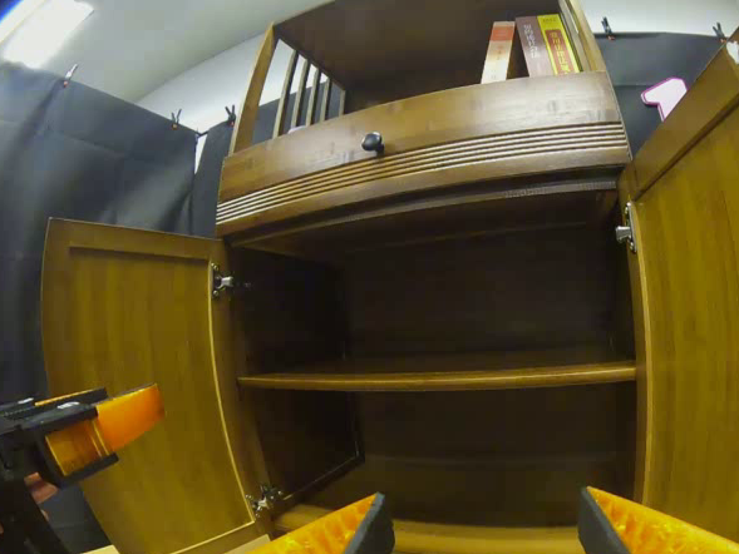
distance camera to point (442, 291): 82.2 cm.
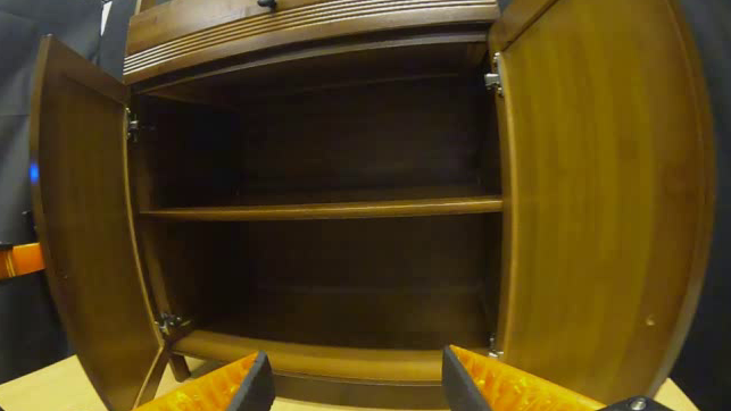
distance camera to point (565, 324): 23.8 cm.
